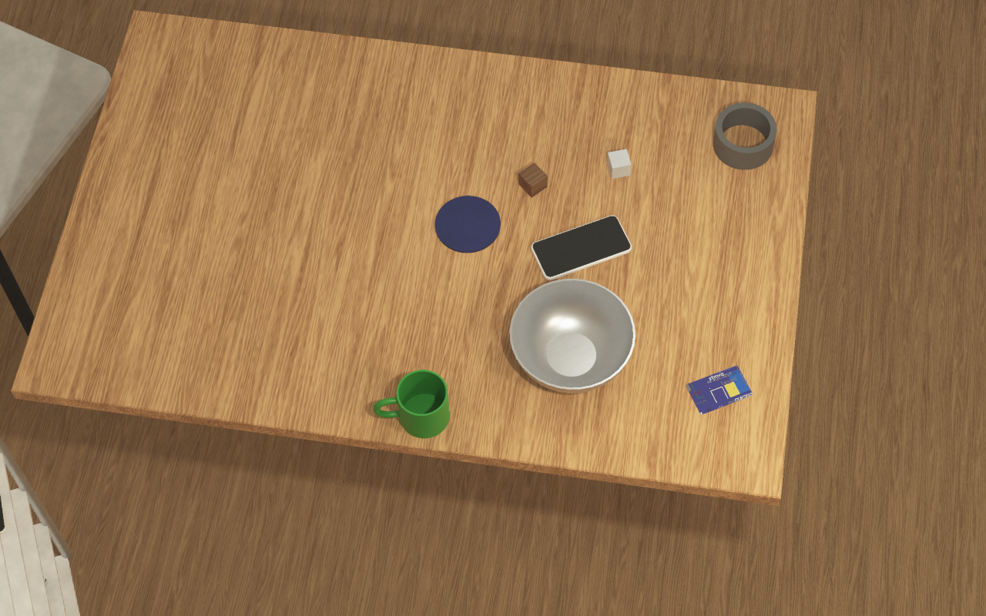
Q: Length of the phone (longest side)? Answer in m.
A: around 0.14 metres
Q: Give me the range from the camera to the cube located at (532, 179). Answer in m.
A: around 2.81 metres
Q: the coaster broader than 0.058 metres
Answer yes or no.
A: yes
Q: Quick check: width of the phone? Answer in m.
A: around 0.07 metres
Q: distance from the phone located at (581, 247) to the card located at (719, 390)? Answer in m.
A: around 0.32 metres
